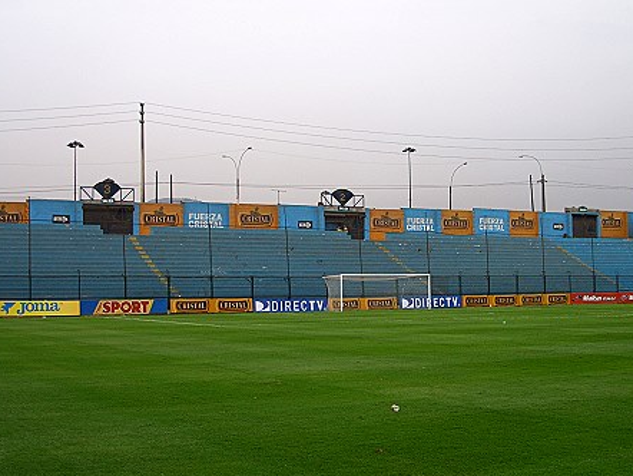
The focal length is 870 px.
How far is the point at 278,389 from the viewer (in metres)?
12.9

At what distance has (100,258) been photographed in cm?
5964

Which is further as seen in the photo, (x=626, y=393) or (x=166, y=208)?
(x=166, y=208)

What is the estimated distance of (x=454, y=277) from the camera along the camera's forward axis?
65997 millimetres

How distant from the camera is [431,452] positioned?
26.4ft

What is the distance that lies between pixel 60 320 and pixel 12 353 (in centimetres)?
2262

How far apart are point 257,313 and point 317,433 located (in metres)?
43.8

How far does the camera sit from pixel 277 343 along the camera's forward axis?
76.0 feet

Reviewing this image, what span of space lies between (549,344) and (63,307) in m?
36.5

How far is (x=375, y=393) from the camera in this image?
12.3m

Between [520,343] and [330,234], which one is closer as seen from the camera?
[520,343]

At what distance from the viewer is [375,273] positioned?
66739 millimetres

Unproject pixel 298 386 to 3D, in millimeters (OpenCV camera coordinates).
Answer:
(-273, 2264, 13253)

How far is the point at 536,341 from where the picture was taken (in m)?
21.8

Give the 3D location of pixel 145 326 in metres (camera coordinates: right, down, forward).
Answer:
(-6.89, 3.55, 35.03)

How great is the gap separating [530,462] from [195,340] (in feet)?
60.1

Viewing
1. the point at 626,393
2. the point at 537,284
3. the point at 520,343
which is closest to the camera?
the point at 626,393

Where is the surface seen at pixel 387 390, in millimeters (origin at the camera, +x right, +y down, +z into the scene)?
(1028, 2212, 12571)

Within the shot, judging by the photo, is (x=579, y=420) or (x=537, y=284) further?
(x=537, y=284)

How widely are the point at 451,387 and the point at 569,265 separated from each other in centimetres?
6268

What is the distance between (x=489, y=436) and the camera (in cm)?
879

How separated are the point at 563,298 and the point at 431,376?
53824 mm

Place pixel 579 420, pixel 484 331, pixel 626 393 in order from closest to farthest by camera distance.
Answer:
pixel 579 420
pixel 626 393
pixel 484 331
